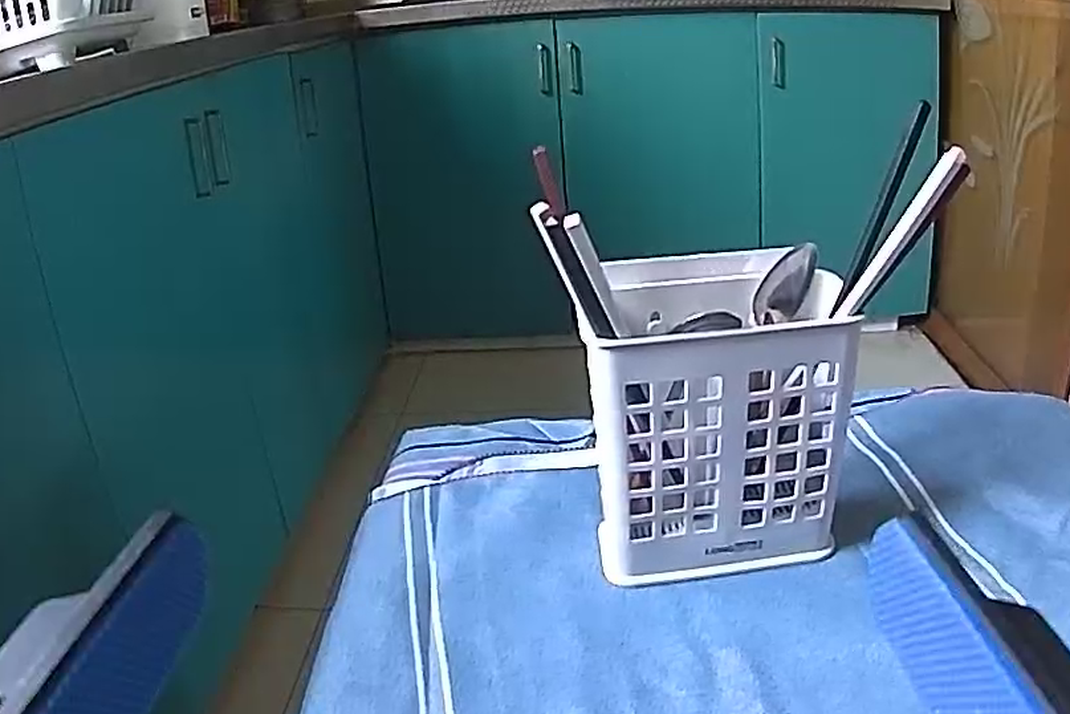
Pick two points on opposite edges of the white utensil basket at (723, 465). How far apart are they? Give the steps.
True size ≈ 18.7 cm
Edges: (713, 253), (742, 571)
Apparent size = √((742 − 713)² + (571 − 253)²) = 319 px
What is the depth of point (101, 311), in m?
0.758
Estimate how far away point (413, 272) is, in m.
1.844
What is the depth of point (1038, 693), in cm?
6.9
